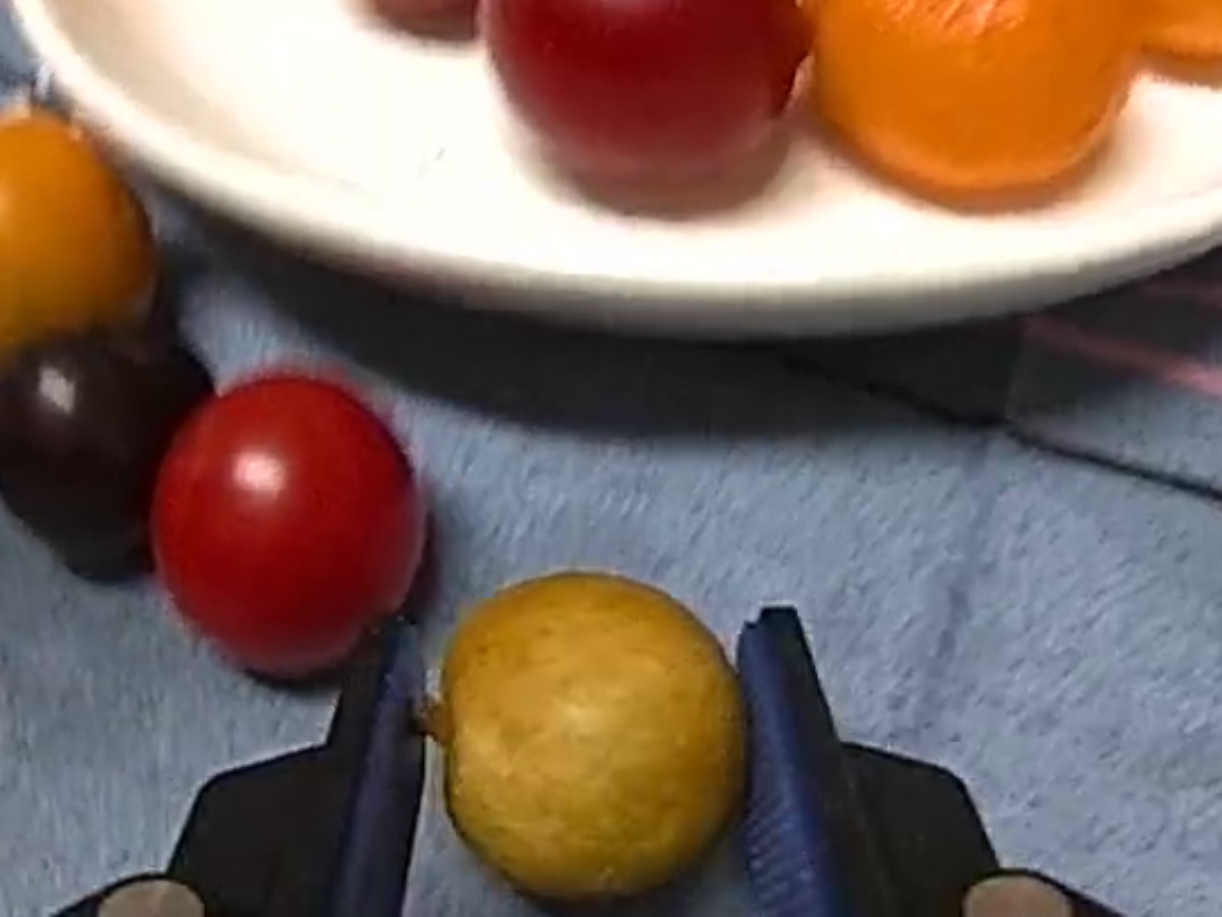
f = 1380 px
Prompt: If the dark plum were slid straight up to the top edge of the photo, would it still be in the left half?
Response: yes

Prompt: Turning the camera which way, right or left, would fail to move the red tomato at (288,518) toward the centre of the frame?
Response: right

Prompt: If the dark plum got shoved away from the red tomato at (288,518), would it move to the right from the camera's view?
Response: no

